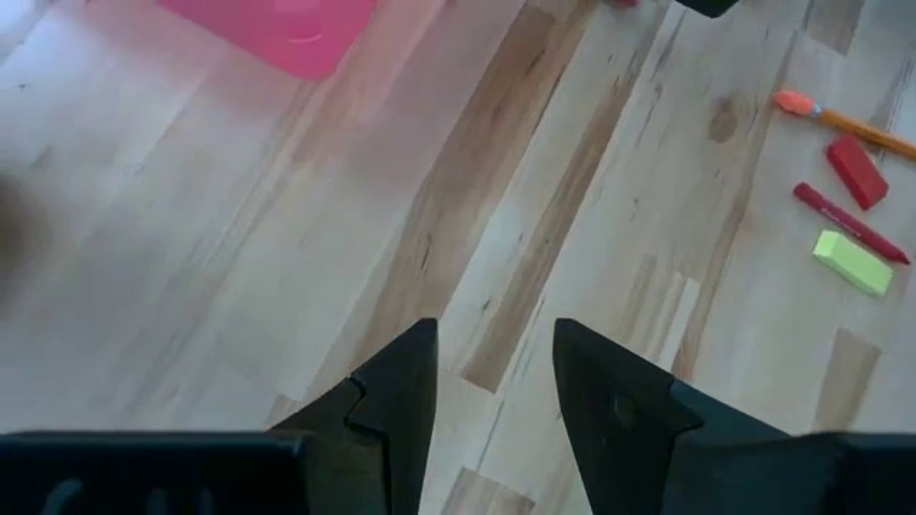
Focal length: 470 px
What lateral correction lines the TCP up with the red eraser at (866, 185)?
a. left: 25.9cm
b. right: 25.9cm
b. right: 25.9cm
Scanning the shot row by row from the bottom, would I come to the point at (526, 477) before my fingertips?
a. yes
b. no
a. yes
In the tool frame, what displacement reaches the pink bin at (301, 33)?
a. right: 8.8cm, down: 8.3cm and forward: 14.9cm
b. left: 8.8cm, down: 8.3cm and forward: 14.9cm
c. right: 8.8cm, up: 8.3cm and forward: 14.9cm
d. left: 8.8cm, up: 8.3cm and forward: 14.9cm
d. left: 8.8cm, up: 8.3cm and forward: 14.9cm
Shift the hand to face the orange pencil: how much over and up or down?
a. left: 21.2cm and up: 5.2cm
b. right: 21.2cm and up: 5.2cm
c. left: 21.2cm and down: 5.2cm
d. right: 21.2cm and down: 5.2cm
b. right: 21.2cm and up: 5.2cm
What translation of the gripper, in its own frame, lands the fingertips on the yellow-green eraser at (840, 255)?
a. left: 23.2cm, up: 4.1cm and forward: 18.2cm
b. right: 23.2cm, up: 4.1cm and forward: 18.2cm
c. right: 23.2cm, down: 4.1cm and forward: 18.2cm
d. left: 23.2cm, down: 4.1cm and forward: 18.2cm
c. right: 23.2cm, down: 4.1cm and forward: 18.2cm
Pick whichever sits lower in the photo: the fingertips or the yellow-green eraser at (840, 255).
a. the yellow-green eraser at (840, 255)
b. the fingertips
b. the fingertips
